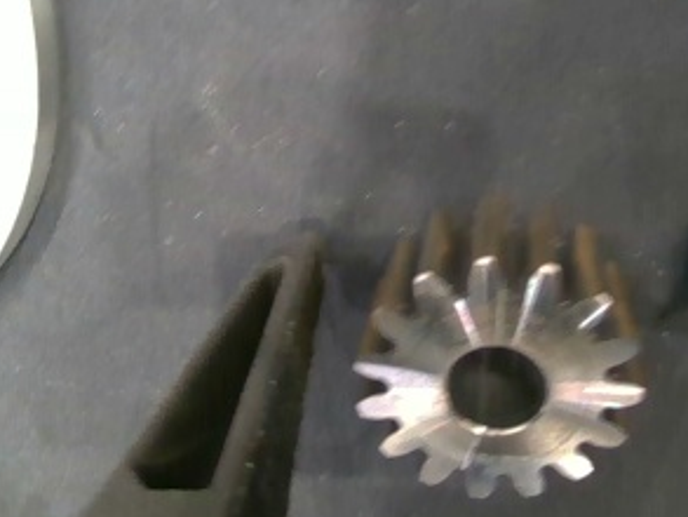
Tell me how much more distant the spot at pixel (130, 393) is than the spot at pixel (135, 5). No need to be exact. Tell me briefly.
Looks like 3 cm.

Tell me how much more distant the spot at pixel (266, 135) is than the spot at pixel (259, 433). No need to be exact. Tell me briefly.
Looks like 4 cm.

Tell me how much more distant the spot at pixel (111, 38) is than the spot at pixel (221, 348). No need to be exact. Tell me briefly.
Looks like 2 cm.

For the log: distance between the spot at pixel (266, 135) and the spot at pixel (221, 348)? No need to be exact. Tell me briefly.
My estimate is 4 cm.

